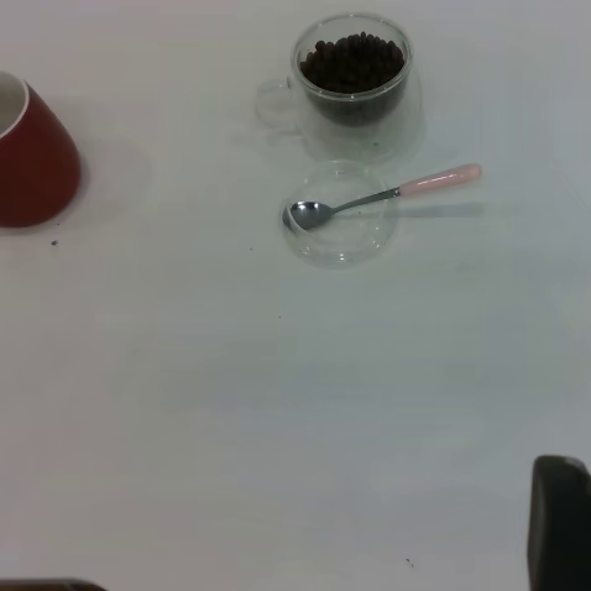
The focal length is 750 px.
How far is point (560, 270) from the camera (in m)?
0.538
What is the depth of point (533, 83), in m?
0.625
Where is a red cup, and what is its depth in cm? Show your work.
Pixel: (40, 157)
Endpoints: (40, 98), (40, 223)
Span in pixels = 223 − 98 = 125 px
True span ≈ 9.0 cm
Depth = focal length × true span ÷ span in pixels = 750 × 9.0 ÷ 125 = 54.0 cm
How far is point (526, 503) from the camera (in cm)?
45.9
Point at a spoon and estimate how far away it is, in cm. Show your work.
Pixel: (309, 215)
Endpoints: (283, 220), (480, 176)
Span in pixels = √((480 − 283)² + (220 − 176)²) = 202 px
True span ≈ 15.1 cm
Depth = focal length × true span ÷ span in pixels = 750 × 15.1 ÷ 202 = 56.1 cm
